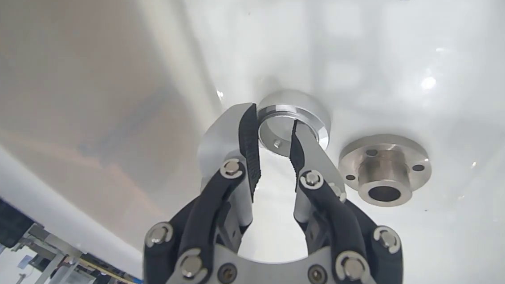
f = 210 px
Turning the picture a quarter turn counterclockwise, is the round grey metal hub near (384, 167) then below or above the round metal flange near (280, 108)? Above.
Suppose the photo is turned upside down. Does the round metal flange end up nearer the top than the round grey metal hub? No.
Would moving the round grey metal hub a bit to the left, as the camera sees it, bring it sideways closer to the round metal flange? Yes.
